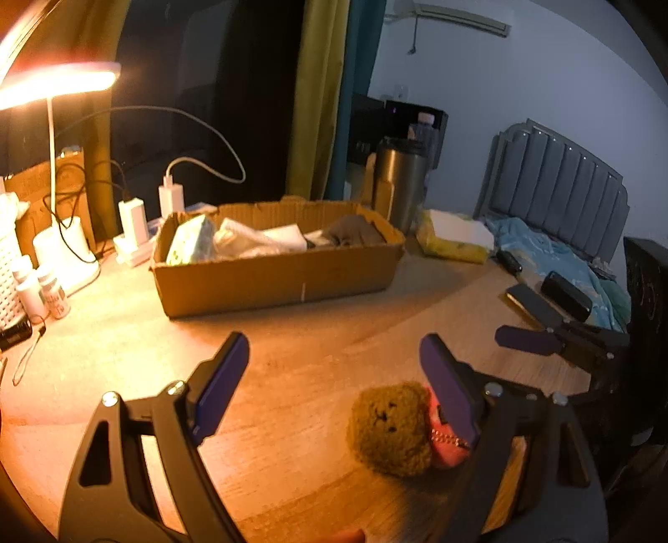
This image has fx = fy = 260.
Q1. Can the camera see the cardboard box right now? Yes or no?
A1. yes

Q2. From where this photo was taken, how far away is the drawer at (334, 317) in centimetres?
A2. This photo doesn't show any drawer.

